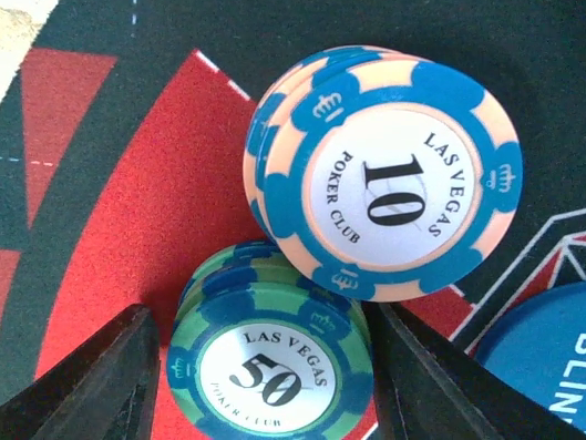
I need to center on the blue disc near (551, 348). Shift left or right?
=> Right.
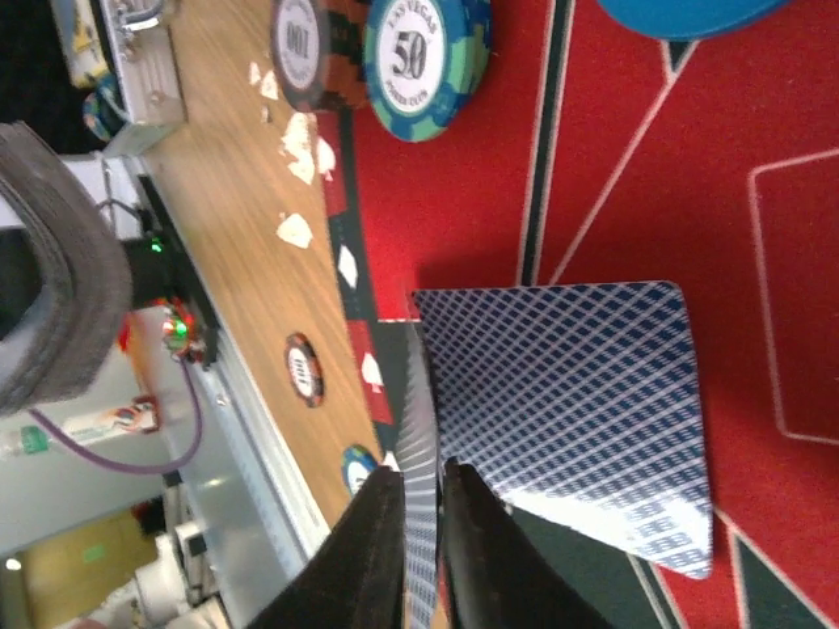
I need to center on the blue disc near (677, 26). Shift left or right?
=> Right.
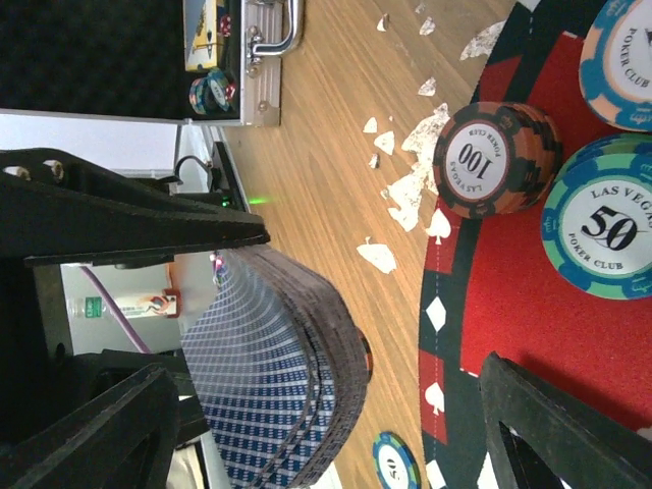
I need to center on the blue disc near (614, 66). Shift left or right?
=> Right.
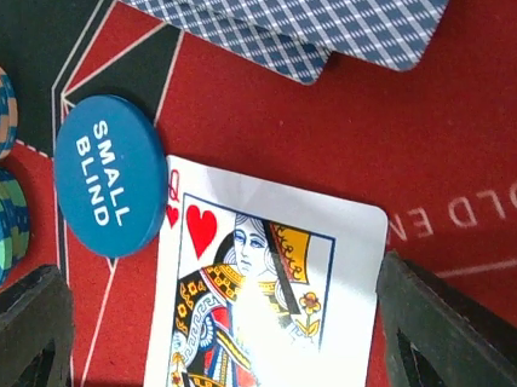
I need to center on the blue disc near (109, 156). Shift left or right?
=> Left.
